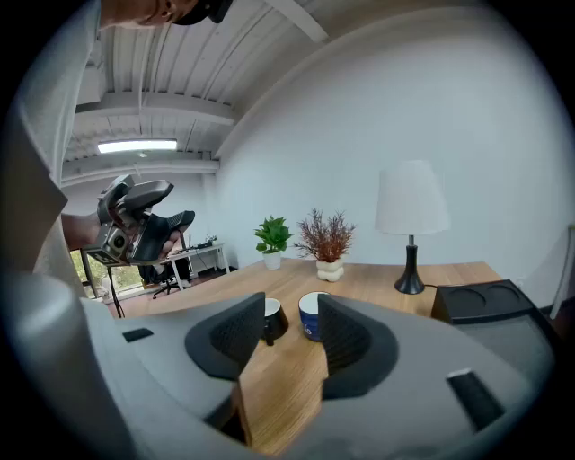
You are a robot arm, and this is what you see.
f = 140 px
Of the two, the dark cup @ (272,319) and the blue cup @ (311,314), the one nearest the camera is the blue cup.
In camera coordinates, the spot at (277,141) has a depth of 140.3 centimetres.
From the viewpoint of this photo, the spot at (340,146) is 94.3 centimetres away.
distance from the blue cup @ (311,314) to the dark cup @ (272,319) is roughly 9.6 centimetres
Seen from the camera, the spot at (400,288) lies at a depth of 33.0 centimetres.
The picture puts the spot at (314,253) at a depth of 52.6 centimetres.
